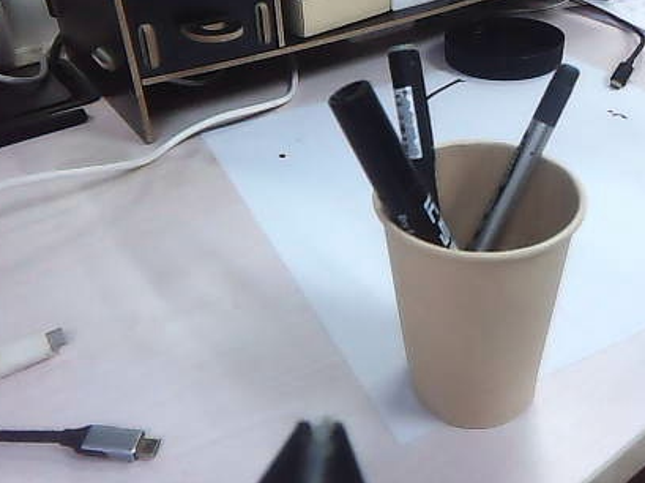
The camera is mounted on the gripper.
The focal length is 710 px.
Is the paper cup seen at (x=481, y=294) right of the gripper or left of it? right
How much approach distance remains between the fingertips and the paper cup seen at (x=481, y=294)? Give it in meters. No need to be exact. ~0.12 m
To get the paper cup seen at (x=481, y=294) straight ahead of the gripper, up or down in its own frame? down
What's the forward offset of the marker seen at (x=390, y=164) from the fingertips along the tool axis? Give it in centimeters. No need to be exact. ~14 cm
